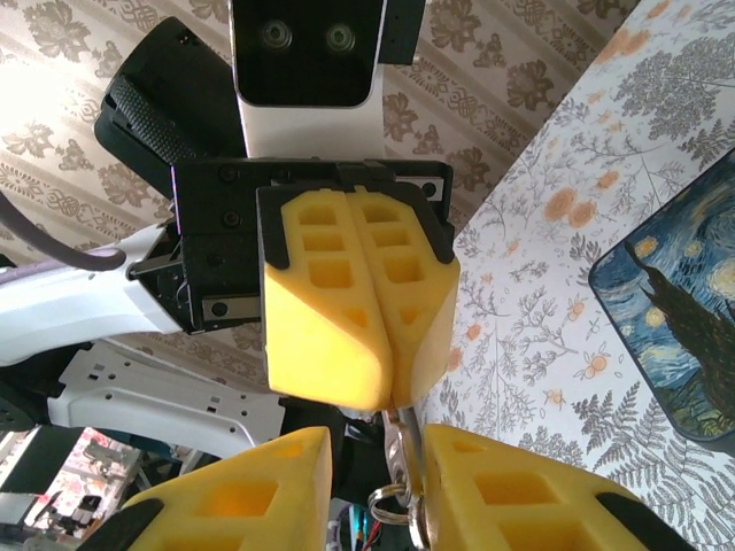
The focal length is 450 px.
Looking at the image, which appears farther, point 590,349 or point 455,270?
point 590,349

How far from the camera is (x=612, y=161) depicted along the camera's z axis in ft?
1.409

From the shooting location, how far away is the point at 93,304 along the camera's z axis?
0.941ft

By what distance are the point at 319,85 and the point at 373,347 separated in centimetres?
8.9

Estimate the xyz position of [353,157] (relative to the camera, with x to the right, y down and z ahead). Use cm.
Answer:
(-0.6, -4.3, 16.4)

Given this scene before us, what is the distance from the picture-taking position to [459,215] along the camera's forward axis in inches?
27.76

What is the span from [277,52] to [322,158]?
4.1 cm

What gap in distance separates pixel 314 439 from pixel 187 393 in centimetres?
37.0

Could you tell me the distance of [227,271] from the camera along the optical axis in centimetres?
16.0

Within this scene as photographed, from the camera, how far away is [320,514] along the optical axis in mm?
77

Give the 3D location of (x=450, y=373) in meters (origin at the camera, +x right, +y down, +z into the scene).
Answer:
(0.088, 0.109, 0.497)

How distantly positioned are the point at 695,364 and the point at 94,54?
2.271ft

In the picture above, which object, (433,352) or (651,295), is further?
(651,295)

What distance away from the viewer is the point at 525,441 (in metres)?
0.363

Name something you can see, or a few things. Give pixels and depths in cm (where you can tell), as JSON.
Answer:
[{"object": "small split ring", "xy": [392, 503]}, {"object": "dark blue swirl-patterned tin", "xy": [678, 333], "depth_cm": 21.9}, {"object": "key", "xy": [399, 455]}]

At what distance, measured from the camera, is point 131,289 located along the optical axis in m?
0.271

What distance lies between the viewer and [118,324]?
0.974 ft

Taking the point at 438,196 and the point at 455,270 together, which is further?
the point at 438,196
